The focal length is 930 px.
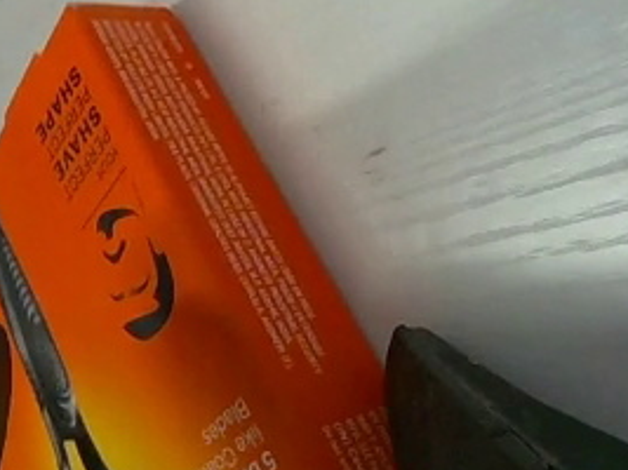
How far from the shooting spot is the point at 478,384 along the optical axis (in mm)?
118

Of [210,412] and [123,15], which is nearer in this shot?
[210,412]

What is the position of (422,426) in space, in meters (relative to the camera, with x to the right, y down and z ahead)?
(0.014, 0.026, 0.130)

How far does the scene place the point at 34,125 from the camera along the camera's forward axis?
6.90 inches

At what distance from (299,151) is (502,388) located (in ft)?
0.209

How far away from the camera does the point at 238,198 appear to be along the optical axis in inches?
6.25

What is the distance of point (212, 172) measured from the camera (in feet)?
0.522

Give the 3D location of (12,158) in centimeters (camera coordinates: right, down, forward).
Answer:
(-6.1, -1.6, 18.2)

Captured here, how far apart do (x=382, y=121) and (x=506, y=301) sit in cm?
3.5

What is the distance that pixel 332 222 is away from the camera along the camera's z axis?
0.526 ft

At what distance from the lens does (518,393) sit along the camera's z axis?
114 mm

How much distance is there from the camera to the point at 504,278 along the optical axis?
13.9cm

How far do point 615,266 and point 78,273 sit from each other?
0.093m

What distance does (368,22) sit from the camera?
151 millimetres

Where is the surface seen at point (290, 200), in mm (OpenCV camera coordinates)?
(-4, -6, 167)

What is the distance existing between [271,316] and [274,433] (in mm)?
19

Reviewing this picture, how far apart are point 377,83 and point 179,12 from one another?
5.3 centimetres

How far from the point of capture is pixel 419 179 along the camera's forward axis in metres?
0.147

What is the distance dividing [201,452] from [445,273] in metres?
0.049
